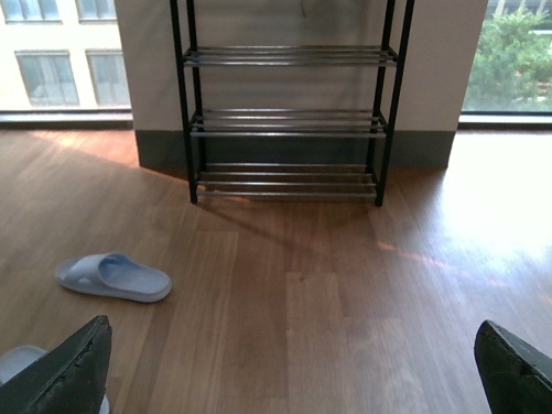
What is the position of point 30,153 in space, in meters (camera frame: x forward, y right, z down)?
(1.403, -0.801, -0.174)

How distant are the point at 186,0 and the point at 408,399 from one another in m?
1.011

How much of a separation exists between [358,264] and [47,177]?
3.030 ft

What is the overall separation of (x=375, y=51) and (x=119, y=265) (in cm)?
82.5

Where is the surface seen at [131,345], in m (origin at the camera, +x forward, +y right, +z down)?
(0.734, -0.249, 0.239)

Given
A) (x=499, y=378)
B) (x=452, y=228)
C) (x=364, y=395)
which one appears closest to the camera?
(x=499, y=378)

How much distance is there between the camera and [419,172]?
126.7cm

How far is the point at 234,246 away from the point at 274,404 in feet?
1.298

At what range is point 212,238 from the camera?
3.242 feet

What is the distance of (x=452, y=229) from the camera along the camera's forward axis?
3.379ft

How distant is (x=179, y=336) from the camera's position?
0.751 m

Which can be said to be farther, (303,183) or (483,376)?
(303,183)

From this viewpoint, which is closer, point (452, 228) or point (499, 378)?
point (499, 378)

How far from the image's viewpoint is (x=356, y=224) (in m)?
1.043

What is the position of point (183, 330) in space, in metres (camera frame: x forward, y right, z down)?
(0.763, -0.165, 0.221)

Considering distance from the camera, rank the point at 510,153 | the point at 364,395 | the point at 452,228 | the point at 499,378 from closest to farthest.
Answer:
the point at 499,378
the point at 364,395
the point at 452,228
the point at 510,153

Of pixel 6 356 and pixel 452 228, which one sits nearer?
pixel 6 356

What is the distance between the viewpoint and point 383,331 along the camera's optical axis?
0.760 meters

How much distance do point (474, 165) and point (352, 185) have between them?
38.8 cm

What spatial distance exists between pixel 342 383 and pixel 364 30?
880 millimetres

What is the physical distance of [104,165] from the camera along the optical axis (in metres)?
1.319

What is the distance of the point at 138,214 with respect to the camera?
1.078 meters

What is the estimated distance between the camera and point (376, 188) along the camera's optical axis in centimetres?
116.2
